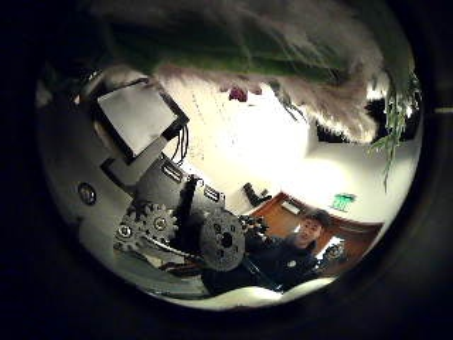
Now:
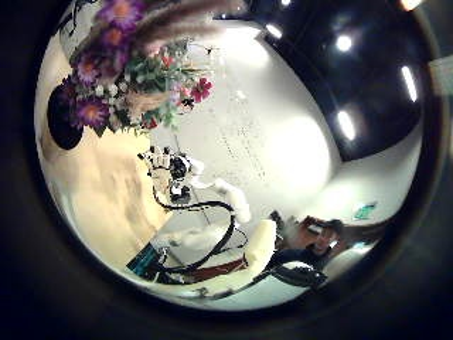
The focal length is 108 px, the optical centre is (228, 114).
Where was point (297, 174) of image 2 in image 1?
[274, 146]
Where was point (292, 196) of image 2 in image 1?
[266, 168]
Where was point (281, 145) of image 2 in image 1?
[259, 111]
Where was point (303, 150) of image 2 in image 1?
[283, 121]
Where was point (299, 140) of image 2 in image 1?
[279, 110]
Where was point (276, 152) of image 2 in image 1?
[254, 119]
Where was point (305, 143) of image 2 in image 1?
[285, 114]
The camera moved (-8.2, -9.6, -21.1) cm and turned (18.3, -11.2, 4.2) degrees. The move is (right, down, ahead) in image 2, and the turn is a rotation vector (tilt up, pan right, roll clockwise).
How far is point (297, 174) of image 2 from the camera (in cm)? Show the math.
In image 1: (274, 146)
Lens distortion: too large to triangulate
Depth by eye ≈ 123.0 cm
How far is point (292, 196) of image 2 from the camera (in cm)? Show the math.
In image 1: (266, 168)
Lens distortion: too large to triangulate
Depth by eye ≈ 108.1 cm
